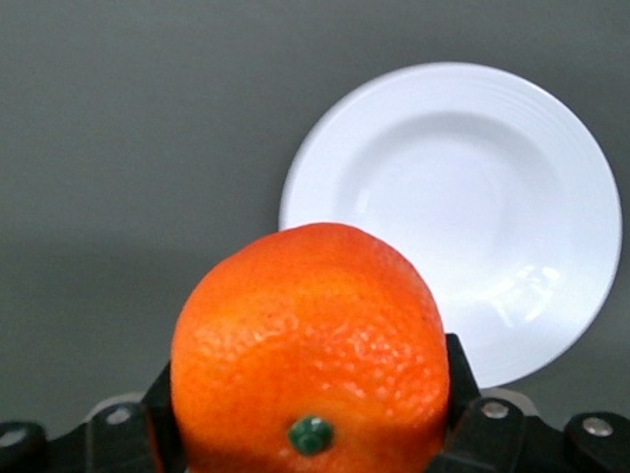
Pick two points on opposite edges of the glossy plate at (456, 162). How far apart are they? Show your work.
True size ≈ 21.6 cm
Opposite edges: (341, 101), (601, 307)
Apparent size = sqrt((601 - 341)^2 + (307 - 101)^2) = 332 px
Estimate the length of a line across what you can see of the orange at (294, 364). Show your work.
True size ≈ 6.1 cm
Opposite edges: (171, 364), (447, 364)
Apparent size = 447 - 171 = 276 px
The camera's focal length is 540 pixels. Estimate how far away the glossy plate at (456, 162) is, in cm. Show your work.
Depth = focal length * true size / apparent size = 540 * 21.6 / 332 = 35.1 cm
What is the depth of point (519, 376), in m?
0.363
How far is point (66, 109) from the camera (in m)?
0.395
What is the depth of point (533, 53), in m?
0.367
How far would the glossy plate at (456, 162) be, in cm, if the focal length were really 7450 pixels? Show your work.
Depth = focal length * true size / apparent size = 7450 * 21.6 / 332 = 484.7 cm
